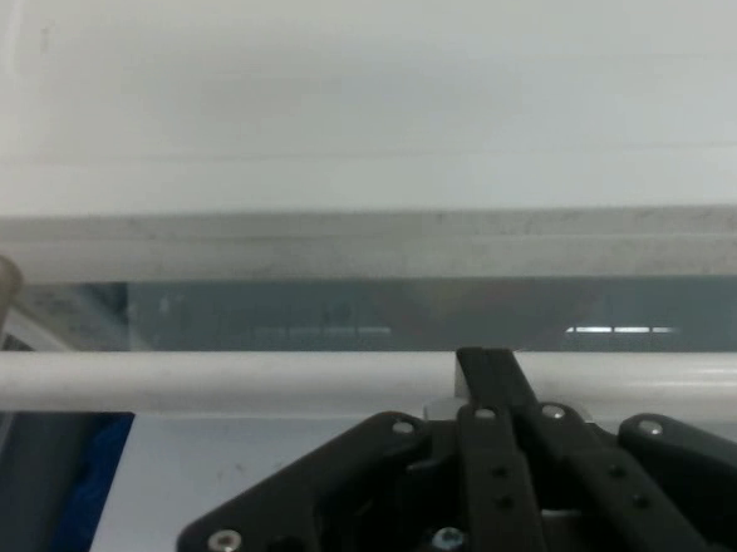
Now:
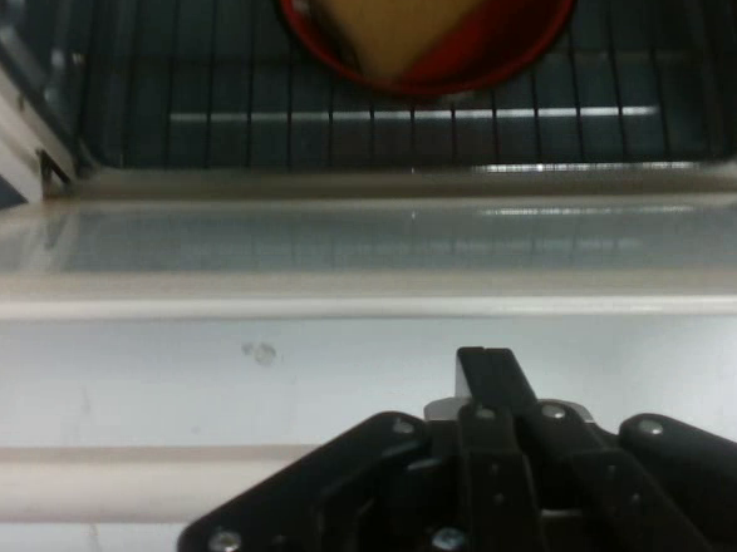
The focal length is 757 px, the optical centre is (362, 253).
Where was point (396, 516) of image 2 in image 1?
moved
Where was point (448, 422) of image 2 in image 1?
on the gripper
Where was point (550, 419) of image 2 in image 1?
on the gripper
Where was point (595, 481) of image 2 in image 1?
on the gripper
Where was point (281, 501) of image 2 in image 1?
on the gripper
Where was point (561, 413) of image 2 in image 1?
on the gripper
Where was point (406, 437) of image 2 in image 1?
on the gripper
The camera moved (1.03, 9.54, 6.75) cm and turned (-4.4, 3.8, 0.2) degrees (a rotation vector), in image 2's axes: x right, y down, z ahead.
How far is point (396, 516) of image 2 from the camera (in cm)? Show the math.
Match in image 1: it moved, so can't triangulate
Depth ≈ 12.8 cm
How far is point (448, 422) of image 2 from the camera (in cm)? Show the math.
Match in image 1: it moves with the camera, so can't triangulate
Depth ≈ 13.6 cm
